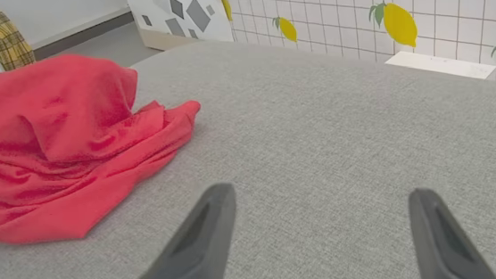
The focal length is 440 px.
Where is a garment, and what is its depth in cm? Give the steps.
Location: (37, 151)
Opposite edges: (19, 68), (45, 241)
Size in the image = sqrt((45 - 19)^2 + (241 - 68)^2) = 175 px
True size ≈ 11.8 cm
Depth = focal length * true size / size in the image = 440 * 11.8 / 175 = 29.7 cm
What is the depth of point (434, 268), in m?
0.088
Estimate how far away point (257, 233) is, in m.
0.253
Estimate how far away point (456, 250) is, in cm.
8.8
